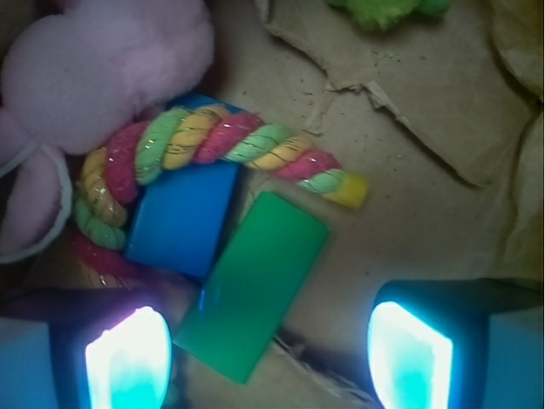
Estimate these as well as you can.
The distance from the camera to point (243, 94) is 12.8 centimeters.
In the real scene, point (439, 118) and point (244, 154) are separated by 9.5 centimeters, point to point.
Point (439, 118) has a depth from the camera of 12.6 centimeters.
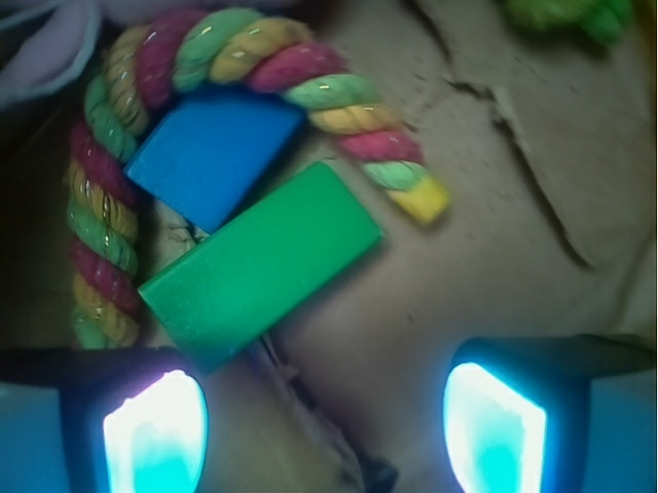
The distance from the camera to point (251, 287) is 9.5 centimeters.
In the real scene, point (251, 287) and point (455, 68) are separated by 10.2 centimeters, point to point.
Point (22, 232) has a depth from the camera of 11.0 centimeters.
